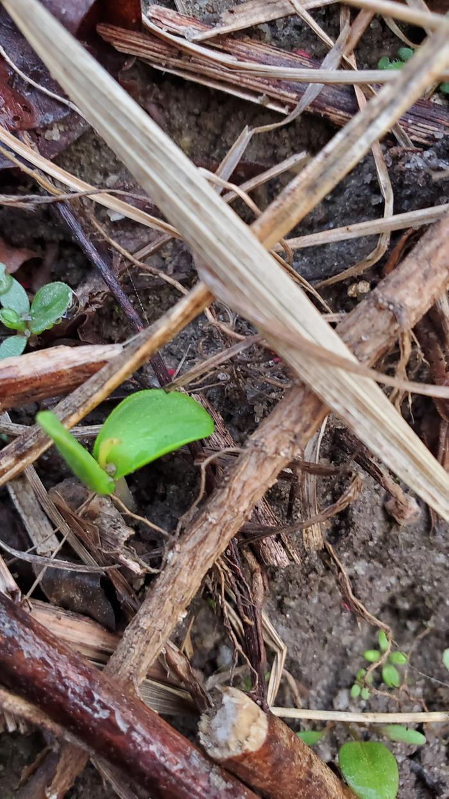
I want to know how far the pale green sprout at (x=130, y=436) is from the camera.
0.120m
